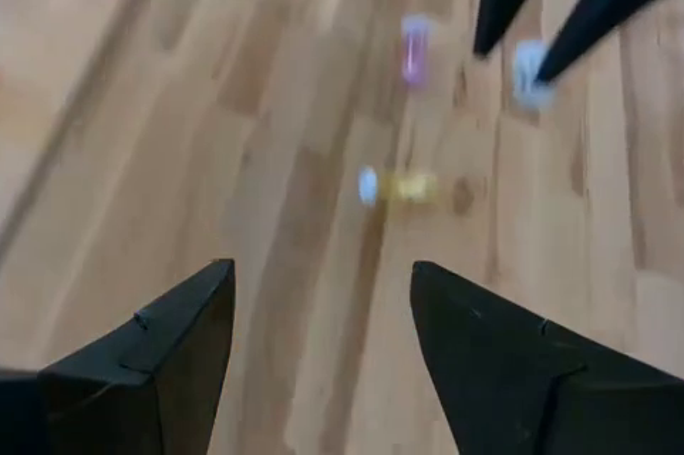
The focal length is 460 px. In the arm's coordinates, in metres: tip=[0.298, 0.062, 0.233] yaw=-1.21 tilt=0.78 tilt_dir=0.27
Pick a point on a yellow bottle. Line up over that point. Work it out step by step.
Yellow bottle: pixel (403, 188)
Spot straight below the gripper: (272, 372)
Offset right in the picture ≈ 0.112 m
Offset up in the picture ≈ 0.153 m
Picture right, in the arm's axes = (cos(yaw), sin(yaw)) = (cos(-1.21), sin(-1.21)) = (0.353, -0.936)
Picture up, in the arm's axes = (-sin(yaw), cos(yaw)) = (0.936, 0.353)
Move = offset right × picture right + offset up × picture up = 0.112 × (0.353, -0.936) + 0.153 × (0.936, 0.353) = (0.183, -0.051) m
New position = tip + move = (0.298, 0.062) + (0.183, -0.051) = (0.481, 0.011) m
Length of the move = √(0.183² + (-0.051)²) = 0.190 m
Lined up before moving (within 0.02 m)? 0.190 ≥ 0.02, so no
